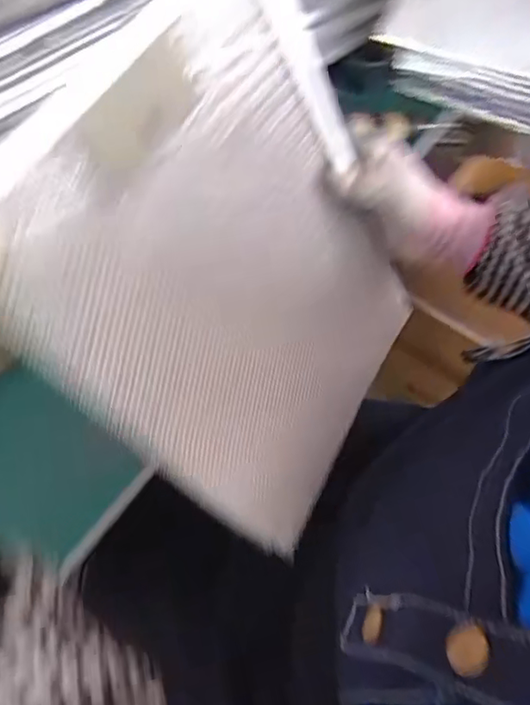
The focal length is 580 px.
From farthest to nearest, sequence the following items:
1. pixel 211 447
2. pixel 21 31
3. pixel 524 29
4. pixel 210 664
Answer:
pixel 524 29 > pixel 21 31 > pixel 210 664 > pixel 211 447

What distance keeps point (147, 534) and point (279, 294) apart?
0.222 meters

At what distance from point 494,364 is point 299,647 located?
0.929 feet

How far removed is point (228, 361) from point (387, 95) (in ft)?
1.575

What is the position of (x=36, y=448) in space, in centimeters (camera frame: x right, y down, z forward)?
(-17.2, 7.3, 44.7)

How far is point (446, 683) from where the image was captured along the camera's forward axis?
197 millimetres

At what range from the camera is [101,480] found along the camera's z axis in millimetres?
465

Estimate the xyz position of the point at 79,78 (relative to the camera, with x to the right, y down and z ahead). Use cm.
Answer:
(-19.1, -28.3, 61.9)

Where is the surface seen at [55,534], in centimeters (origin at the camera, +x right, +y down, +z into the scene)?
(-15.9, 13.9, 44.8)

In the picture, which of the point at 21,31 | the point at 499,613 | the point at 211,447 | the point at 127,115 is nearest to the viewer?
the point at 499,613

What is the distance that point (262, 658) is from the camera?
1.509 feet

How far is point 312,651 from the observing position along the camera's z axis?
1.517 ft

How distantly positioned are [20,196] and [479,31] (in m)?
0.589

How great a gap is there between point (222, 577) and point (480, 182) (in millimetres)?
657

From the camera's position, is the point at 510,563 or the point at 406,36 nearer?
the point at 510,563

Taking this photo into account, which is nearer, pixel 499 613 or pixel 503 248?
pixel 499 613

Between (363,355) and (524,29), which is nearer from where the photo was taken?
(363,355)

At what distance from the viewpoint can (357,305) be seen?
47.2 cm

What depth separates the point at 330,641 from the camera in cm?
46.5

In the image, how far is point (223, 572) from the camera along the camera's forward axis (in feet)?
1.577

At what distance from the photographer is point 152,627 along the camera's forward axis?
0.457m

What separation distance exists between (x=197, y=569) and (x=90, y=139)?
0.342 m

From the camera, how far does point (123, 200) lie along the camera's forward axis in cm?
30.7
